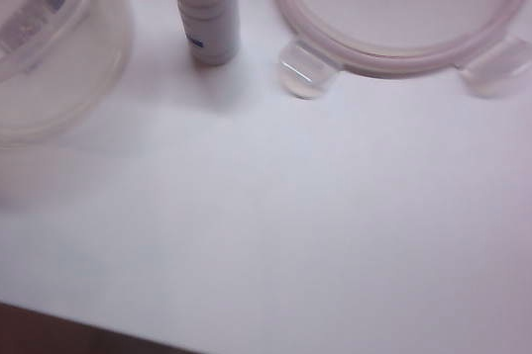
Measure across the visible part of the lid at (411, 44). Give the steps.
Physical size ≈ 11.6 cm
Opposite edges: (292, 44), (496, 44)
Size in pixels = 496 − 292 = 204 px
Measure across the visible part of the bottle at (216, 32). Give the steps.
Physical size ≈ 3.0 cm
Opposite edges: (185, 32), (239, 32)
Size in pixels = 239 − 185 = 54 px
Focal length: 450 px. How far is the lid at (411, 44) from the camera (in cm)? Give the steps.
Depth = focal length × physical size ÷ size in pixels = 450 × 11.6 ÷ 204 = 25.6 cm
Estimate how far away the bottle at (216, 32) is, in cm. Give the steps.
Depth = focal length × physical size ÷ size in pixels = 450 × 3.0 ÷ 54 = 25.0 cm
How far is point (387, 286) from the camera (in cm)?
24.0
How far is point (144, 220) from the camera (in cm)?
26.3
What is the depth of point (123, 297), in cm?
25.5
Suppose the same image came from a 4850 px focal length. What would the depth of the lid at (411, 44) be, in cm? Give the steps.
Depth = focal length × physical size ÷ size in pixels = 4850 × 11.6 ÷ 204 = 275.8 cm
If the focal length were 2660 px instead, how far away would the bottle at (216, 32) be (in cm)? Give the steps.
Depth = focal length × physical size ÷ size in pixels = 2660 × 3.0 ÷ 54 = 147.8 cm
